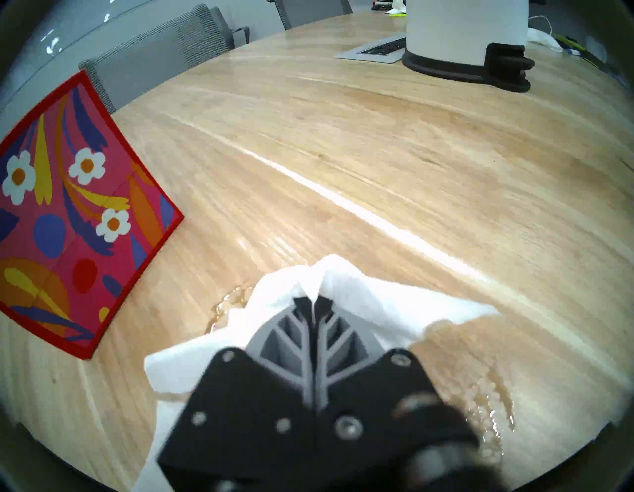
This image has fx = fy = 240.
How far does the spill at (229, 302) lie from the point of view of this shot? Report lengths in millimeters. 129 mm.
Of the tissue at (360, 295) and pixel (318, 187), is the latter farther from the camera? Yes.
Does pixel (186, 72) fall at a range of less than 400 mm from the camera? No.
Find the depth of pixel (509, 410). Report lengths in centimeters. 7.7 cm.
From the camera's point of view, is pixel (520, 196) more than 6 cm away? Yes.
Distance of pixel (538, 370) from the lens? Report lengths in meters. 0.082 m.
